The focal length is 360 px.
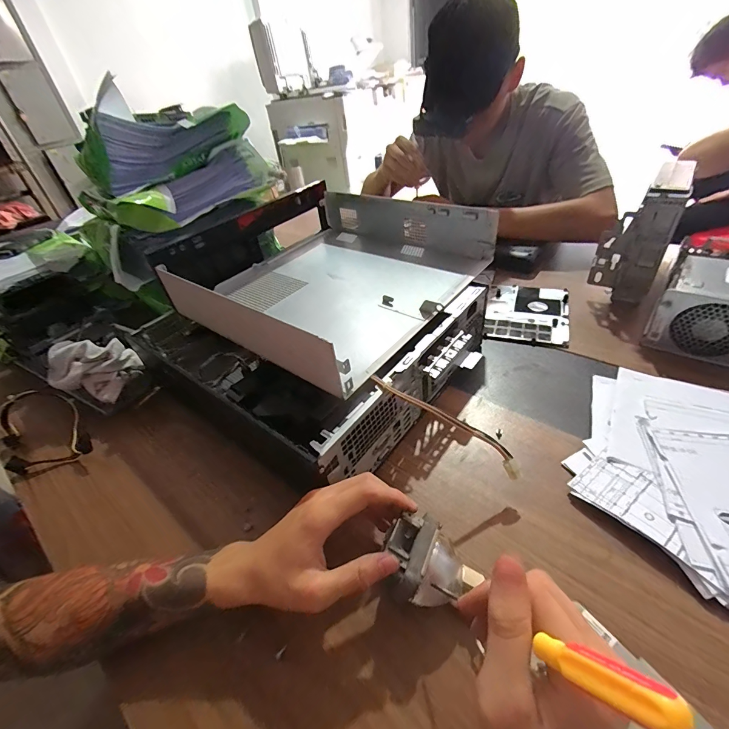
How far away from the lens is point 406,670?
10.36 inches

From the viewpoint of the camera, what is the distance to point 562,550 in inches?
12.34

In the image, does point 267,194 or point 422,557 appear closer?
point 422,557

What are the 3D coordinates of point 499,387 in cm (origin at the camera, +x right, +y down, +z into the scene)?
(17.8, 3.1, 46.9)

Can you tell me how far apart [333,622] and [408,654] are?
6.3 centimetres

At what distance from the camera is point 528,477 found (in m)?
0.37

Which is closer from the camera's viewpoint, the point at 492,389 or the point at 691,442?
the point at 691,442

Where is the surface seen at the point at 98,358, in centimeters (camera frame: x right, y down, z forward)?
(-37.5, -0.8, 50.2)

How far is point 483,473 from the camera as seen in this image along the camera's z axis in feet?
1.24

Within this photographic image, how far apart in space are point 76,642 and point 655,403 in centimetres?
58.7

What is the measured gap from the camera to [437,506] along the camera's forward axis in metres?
0.35

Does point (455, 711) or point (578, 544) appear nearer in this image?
point (455, 711)

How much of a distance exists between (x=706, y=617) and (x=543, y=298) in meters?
0.46

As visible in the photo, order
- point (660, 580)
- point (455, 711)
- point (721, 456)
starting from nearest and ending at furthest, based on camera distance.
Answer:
point (455, 711) < point (660, 580) < point (721, 456)

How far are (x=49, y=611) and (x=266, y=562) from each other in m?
0.18

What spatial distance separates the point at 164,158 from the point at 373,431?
24.06 inches

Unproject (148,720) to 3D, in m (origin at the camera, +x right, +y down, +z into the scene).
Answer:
(-0.156, 0.257, 0.257)

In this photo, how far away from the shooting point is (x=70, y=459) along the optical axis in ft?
1.56

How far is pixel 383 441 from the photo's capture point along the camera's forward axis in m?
0.38

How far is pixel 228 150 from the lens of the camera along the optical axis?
0.63 metres

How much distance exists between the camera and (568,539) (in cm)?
31.9

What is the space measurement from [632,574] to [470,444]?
171 millimetres

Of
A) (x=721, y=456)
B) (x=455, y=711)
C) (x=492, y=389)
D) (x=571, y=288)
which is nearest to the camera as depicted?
(x=455, y=711)
